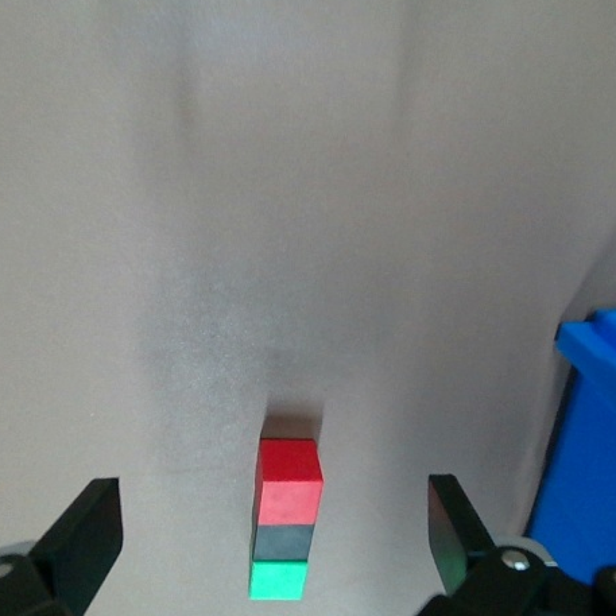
**Question:** In the gripper frame, how far must I translate up or down so I'm aligned with the green cube? In centimeters, please. A rough figure will do. Answer in JSON. Positive means down.
**Answer:** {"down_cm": 14}

**Question:** Estimate how much forward motion is left before the fingertips draw even with the green cube. In centimeters, please. A rough figure will do. Answer in JSON.
**Answer:** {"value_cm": 15}

